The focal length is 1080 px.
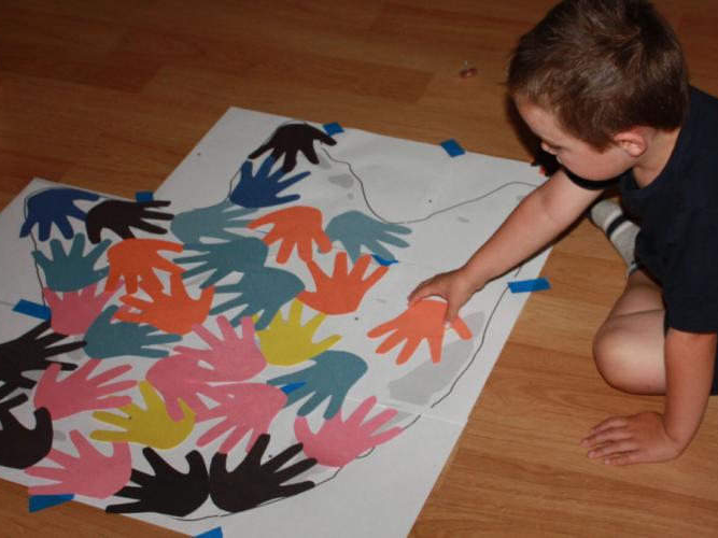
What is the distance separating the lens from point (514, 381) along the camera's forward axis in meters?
1.23

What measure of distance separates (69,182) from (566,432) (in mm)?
793

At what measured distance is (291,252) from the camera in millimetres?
1401

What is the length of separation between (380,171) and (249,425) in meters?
0.47

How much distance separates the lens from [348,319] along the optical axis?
1.31m

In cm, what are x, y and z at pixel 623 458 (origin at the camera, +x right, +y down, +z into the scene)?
(28, 20, 114)

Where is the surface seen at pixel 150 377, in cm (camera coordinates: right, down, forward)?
(-24, 13, 125)

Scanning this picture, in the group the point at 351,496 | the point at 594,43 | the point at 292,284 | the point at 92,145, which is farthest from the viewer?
the point at 92,145

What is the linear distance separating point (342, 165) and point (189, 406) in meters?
0.47

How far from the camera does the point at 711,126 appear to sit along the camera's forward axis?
102cm

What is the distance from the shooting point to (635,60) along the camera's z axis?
36.6 inches

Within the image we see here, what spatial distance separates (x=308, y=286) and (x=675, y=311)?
49cm

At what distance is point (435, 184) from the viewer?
149 centimetres

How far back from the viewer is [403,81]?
1697 millimetres

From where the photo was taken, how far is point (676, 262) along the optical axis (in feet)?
3.33

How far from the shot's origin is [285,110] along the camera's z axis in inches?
64.8

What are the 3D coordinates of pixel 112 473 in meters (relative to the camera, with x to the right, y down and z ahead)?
(-0.26, 0.22, 1.15)

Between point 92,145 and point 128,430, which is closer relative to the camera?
point 128,430

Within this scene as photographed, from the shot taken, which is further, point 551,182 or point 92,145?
point 92,145

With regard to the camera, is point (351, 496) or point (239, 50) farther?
point (239, 50)

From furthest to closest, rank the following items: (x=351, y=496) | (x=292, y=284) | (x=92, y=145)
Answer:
(x=92, y=145) → (x=292, y=284) → (x=351, y=496)

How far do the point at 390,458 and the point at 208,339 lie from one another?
28 centimetres

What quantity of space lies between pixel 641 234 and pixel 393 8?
2.96 feet
